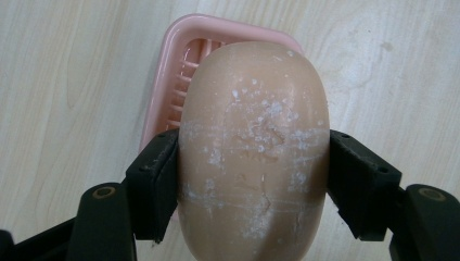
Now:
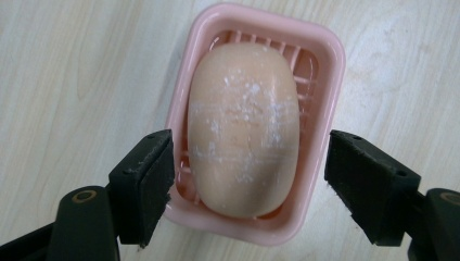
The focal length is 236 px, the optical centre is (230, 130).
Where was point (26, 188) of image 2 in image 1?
[24, 193]
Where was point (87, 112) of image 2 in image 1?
[77, 120]
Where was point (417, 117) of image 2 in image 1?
[383, 111]
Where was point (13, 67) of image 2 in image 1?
[7, 82]
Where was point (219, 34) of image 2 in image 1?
[192, 42]
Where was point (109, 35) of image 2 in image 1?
[93, 48]
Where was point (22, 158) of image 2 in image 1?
[19, 165]
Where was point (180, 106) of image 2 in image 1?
[158, 110]
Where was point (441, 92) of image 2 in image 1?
[403, 87]
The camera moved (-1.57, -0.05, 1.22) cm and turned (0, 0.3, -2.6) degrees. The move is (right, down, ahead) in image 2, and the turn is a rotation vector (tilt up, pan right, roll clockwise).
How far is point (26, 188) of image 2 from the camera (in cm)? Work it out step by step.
In image 1: (24, 193)
Lens distortion: small
Without the rotation = (24, 193) rotated by (0, -0.3, 2.6) degrees = (19, 184)
Parallax in x = 19 - 26 = -7 px, too small to triangulate
Estimated depth: about 16.0 cm
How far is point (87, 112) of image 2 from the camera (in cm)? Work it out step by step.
In image 1: (77, 120)
Lens distortion: small
Without the rotation = (77, 120) rotated by (0, -0.3, 2.6) degrees = (76, 113)
Parallax in x = 76 - 87 = -11 px
Pixels from centre = 76 - 230 = -154 px
Depth = (focal length * move right - pixels from centre * move ahead) / parallax = (236 * (-1.57) - (-154) * 1.22) / (-11) = (-370.52 - (-187.88)) / (-11) = -182.64 / (-11) = 16.6 cm
